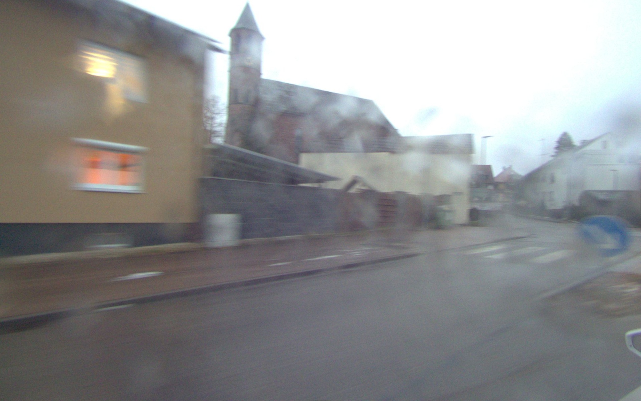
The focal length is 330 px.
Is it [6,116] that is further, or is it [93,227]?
[93,227]

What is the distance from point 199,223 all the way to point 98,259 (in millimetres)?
2759

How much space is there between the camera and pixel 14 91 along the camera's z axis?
7.56 m

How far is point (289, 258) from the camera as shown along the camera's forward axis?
8.04 m

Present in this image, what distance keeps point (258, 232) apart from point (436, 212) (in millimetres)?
11341

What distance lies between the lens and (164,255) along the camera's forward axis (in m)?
8.12

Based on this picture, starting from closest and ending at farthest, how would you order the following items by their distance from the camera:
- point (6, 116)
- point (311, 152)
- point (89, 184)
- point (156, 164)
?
point (6, 116) → point (89, 184) → point (156, 164) → point (311, 152)

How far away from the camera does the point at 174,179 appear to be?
33.2ft

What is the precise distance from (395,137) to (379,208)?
46.0 ft

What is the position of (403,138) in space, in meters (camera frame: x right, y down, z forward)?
(6.88, -5.28, 28.14)

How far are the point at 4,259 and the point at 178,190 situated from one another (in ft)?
13.9

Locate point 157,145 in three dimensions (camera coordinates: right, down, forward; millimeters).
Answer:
(-4933, -1640, 9768)

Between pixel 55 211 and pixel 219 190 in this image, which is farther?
pixel 219 190

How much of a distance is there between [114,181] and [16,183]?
1.99 meters

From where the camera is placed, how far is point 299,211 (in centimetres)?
1260

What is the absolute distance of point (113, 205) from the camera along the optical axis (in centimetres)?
899

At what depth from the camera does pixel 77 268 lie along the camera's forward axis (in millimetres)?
8455

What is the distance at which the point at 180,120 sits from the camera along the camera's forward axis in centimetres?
1020

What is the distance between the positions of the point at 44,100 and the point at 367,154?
2210cm

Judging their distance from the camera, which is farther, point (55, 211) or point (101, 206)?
point (101, 206)

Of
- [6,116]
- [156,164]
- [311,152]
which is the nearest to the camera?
[6,116]

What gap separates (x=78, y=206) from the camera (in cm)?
841

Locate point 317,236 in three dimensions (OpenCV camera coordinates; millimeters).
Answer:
(-217, 1280, 13093)
